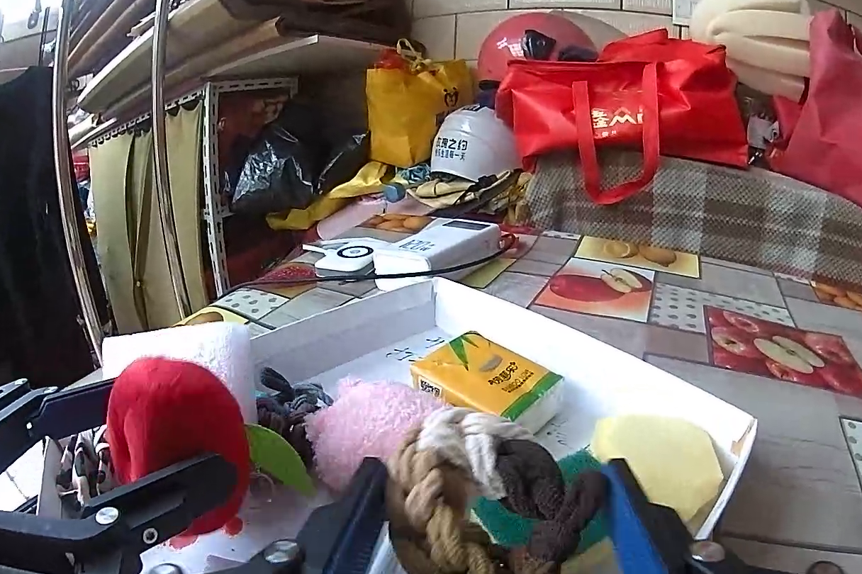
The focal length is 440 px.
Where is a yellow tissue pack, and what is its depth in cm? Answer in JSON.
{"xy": [484, 383], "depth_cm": 23.0}
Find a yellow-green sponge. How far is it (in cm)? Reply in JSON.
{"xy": [661, 462], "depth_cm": 17.9}
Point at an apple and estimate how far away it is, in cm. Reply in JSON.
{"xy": [172, 433], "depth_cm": 10.4}
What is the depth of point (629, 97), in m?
0.555
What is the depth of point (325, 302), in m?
0.388
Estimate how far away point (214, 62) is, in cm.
62.0
